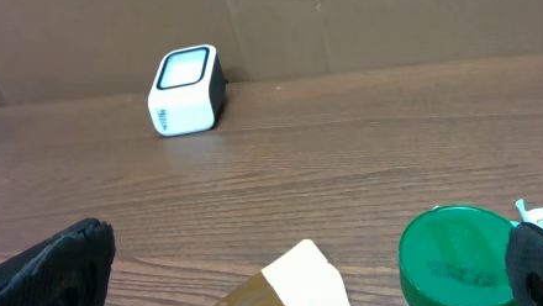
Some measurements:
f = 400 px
Question: Under the rule 'ignore the jar lid unless it is the nearer of it and the scanner to the lens', is the jar lid ignored?
Answer: No

Question: Going left to right through the image, is the scanner the first of the jar lid and the scanner you would count?
Answer: Yes

Question: Suppose the arm on whichever side of the frame is closer handles the jar lid. Is that the right-side arm?
Answer: Yes

Question: Pushing it toward the image centre, which direction does the scanner go: right or left?
Answer: Right

Question: Would the lens need a shorter focus distance for the jar lid than for the scanner?
Answer: Yes

